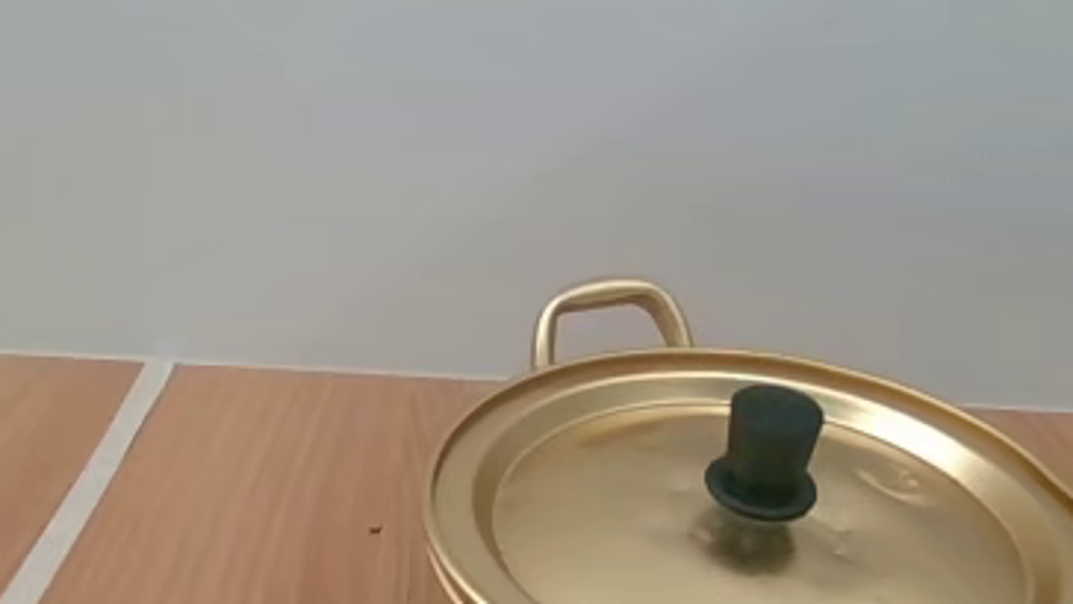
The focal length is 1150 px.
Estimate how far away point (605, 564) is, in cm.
26.9
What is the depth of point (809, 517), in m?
0.28
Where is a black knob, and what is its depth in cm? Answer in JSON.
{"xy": [762, 475], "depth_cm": 27.9}
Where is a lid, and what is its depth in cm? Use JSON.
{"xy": [847, 564], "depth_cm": 27.1}
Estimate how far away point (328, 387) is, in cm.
48.6
